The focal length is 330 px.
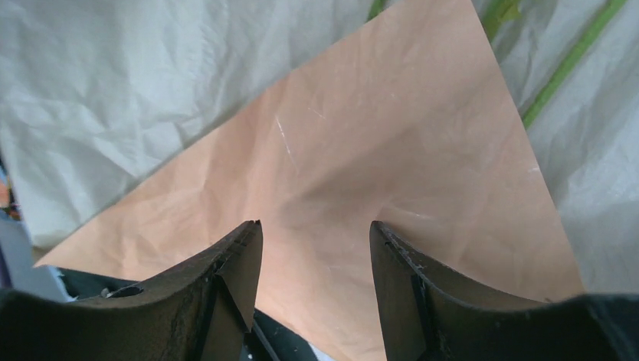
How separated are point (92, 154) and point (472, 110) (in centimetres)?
22.5

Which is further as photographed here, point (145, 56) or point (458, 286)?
point (145, 56)

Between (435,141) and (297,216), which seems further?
(297,216)

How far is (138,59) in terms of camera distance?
0.205 m

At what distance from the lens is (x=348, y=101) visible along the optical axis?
142mm

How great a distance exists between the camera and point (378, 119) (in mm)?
137

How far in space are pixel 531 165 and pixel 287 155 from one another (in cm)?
10.0

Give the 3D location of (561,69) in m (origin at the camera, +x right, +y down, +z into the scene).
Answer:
(0.097, -0.044, 0.130)

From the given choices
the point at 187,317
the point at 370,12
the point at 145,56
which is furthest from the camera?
the point at 145,56

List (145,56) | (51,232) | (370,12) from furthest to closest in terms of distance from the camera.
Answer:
(51,232) → (145,56) → (370,12)

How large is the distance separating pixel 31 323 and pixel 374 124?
0.399 ft

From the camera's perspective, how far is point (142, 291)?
0.239 feet

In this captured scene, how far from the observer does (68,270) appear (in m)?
0.250

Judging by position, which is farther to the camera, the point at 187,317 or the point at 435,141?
the point at 435,141

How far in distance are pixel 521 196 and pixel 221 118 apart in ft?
0.504

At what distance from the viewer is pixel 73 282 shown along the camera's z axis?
9.91 inches

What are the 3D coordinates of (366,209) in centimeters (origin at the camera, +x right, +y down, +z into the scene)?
(2.1, 1.3, 14.9)

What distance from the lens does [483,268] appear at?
135mm

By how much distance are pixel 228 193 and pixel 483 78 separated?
13.1 centimetres

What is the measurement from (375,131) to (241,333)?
0.092 m

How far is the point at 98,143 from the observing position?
0.214 meters

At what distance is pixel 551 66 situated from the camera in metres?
0.133

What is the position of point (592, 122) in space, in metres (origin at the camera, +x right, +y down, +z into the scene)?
(0.106, -0.022, 0.127)
